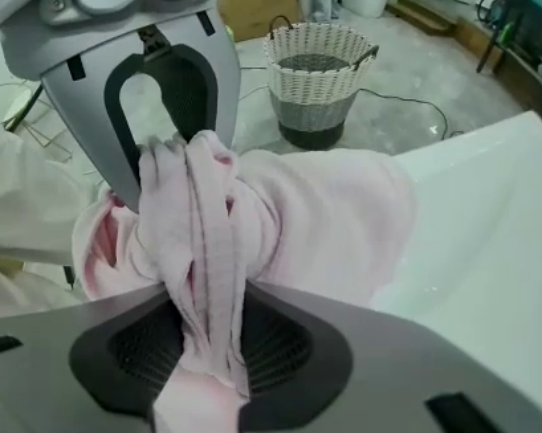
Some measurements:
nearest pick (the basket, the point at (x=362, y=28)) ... The basket
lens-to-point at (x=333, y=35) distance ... 64.5 cm
